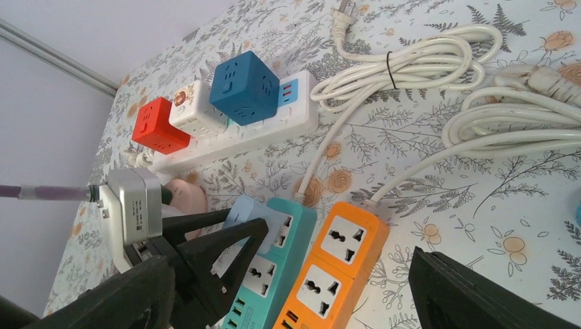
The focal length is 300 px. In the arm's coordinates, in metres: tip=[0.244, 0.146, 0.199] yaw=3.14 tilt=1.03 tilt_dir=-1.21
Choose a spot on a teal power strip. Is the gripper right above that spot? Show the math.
Teal power strip: at (273, 271)
Spot straight below the gripper: (422, 301)
Error right in the image ≈ -0.127 m
Error up in the image ≈ 0.030 m
Image right, in the arm's axes = (cos(yaw), sin(yaw)) = (cos(3.14), sin(3.14)) = (-1.000, 0.002)
Image up, in the arm's axes = (-sin(yaw), cos(yaw)) = (-0.002, -1.000)
Move = error right · image right + error up · image up = -0.127 · (-1.000, 0.002) + 0.030 · (-0.002, -1.000) = (0.127, -0.030) m
New position = tip + move = (0.244, 0.146) + (0.127, -0.030) = (0.371, 0.116) m
Length of the move = √(0.127² + (-0.030)²) = 0.130 m
Lined up (within 0.02 m)? 0.130 ≥ 0.02, so no
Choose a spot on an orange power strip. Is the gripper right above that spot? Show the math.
Orange power strip: at (329, 284)
Spot straight below the gripper: (422, 301)
Error right in the image ≈ -0.066 m
Error up in the image ≈ 0.014 m
Image right, in the arm's axes = (cos(yaw), sin(yaw)) = (cos(3.14), sin(3.14)) = (-1.000, 0.002)
Image up, in the arm's axes = (-sin(yaw), cos(yaw)) = (-0.002, -1.000)
Move = error right · image right + error up · image up = -0.066 · (-1.000, 0.002) + 0.014 · (-0.002, -1.000) = (0.066, -0.014) m
New position = tip + move = (0.244, 0.146) + (0.066, -0.014) = (0.310, 0.132) m
Length of the move = √(0.066² + (-0.014)²) = 0.067 m
Lined up (within 0.02 m)? 0.067 ≥ 0.02, so no
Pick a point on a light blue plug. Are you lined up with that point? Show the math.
Light blue plug: at (246, 210)
Spot straight below the gripper: (422, 301)
Error right in the image ≈ -0.114 m
Error up in the image ≈ 0.072 m
Image right, in the arm's axes = (cos(yaw), sin(yaw)) = (cos(3.14), sin(3.14)) = (-1.000, 0.002)
Image up, in the arm's axes = (-sin(yaw), cos(yaw)) = (-0.002, -1.000)
Move = error right · image right + error up · image up = -0.114 · (-1.000, 0.002) + 0.072 · (-0.002, -1.000) = (0.114, -0.072) m
New position = tip + move = (0.244, 0.146) + (0.114, -0.072) = (0.358, 0.074) m
Length of the move = √(0.114² + (-0.072)²) = 0.135 m
Lined up (within 0.02 m)? 0.135 ≥ 0.02, so no
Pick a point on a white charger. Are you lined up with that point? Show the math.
White charger: at (196, 118)
Spot straight below the gripper: (422, 301)
Error right in the image ≈ -0.214 m
Error up in the image ≈ 0.216 m
Image right, in the arm's axes = (cos(yaw), sin(yaw)) = (cos(3.14), sin(3.14)) = (-1.000, 0.002)
Image up, in the arm's axes = (-sin(yaw), cos(yaw)) = (-0.002, -1.000)
Move = error right · image right + error up · image up = -0.214 · (-1.000, 0.002) + 0.216 · (-0.002, -1.000) = (0.214, -0.216) m
New position = tip + move = (0.244, 0.146) + (0.214, -0.216) = (0.458, -0.070) m
Length of the move = √(0.214² + (-0.216)²) = 0.304 m
Lined up (within 0.02 m)? 0.304 ≥ 0.02, so no
